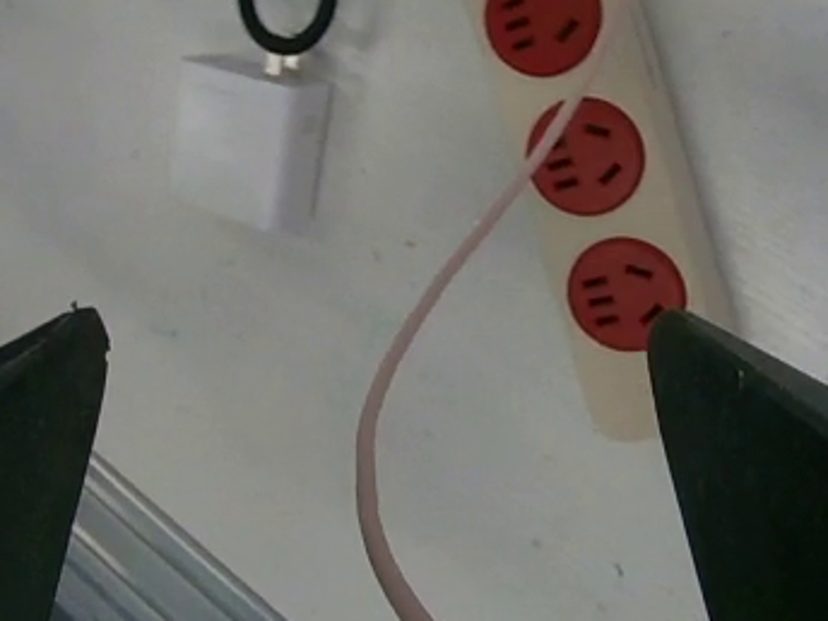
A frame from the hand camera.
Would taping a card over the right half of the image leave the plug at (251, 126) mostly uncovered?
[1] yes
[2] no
1
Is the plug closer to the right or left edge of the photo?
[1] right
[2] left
2
